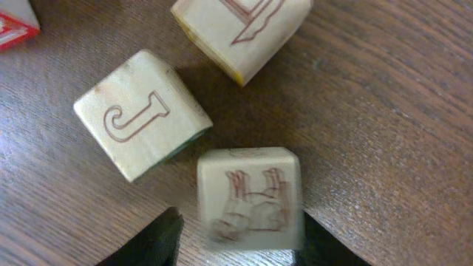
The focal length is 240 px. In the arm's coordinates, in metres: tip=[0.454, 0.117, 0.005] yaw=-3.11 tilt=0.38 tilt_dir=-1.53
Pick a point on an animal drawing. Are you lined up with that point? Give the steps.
Animal drawing: pixel (251, 196)
Where the gripper would land: (233, 220)
Offset right in the image ≈ 0.006 m
Offset up in the image ≈ 0.016 m
Image right, in the arm's axes = (cos(yaw), sin(yaw)) = (cos(-3.11), sin(-3.11)) = (-1.000, -0.032)
Image up, in the arm's axes = (-sin(yaw), cos(yaw)) = (0.032, -1.000)
Move = offset right · image right + offset up · image up = 0.006 · (-1.000, -0.032) + 0.016 · (0.032, -1.000) = (-0.005, -0.016) m
Goal = tip + move = (0.454, 0.117) + (-0.005, -0.016) = (0.449, 0.101) m
Length of the move = √((-0.005)² + (-0.016)²) = 0.017 m
Lined up (within 0.02 m)? 0.017 < 0.02, so yes
